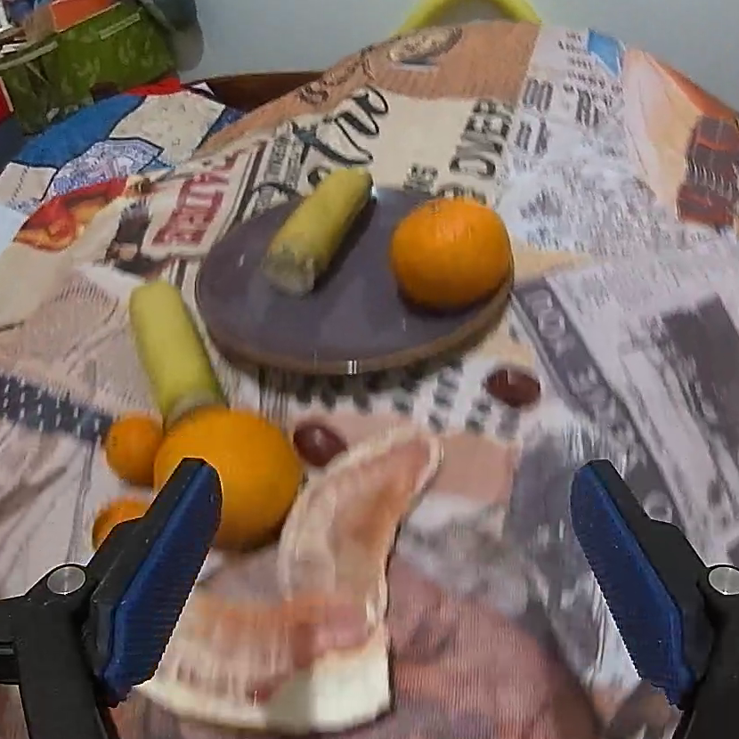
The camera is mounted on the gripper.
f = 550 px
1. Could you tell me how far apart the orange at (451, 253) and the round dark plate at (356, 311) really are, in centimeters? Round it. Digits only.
7
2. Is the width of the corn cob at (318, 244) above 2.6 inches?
no
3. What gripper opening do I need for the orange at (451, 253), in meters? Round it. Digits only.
0.07
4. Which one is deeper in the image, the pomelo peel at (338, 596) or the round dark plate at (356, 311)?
round dark plate
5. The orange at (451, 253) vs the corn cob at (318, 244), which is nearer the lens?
orange
